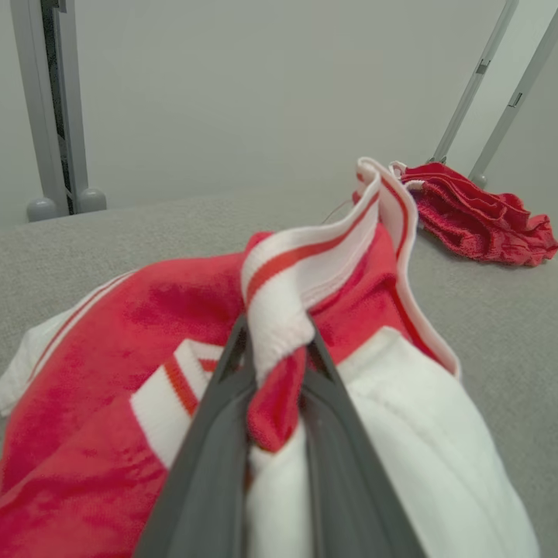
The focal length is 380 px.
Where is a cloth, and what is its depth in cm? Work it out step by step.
Position in the image: (481, 223)
Opposite edges: (457, 252), (484, 190)
Size in pixels = √((484 - 457)² + (252 - 190)²) = 68 px
Physical size ≈ 6.3 cm
Distance from the camera = focal length · physical size / size in pixels = 380 · 6.3 / 68 = 35.2 cm
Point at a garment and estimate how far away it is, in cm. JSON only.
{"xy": [85, 377], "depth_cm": 11.5}
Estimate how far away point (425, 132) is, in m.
1.072
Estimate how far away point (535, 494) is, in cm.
19.3
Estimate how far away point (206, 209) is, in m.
0.349
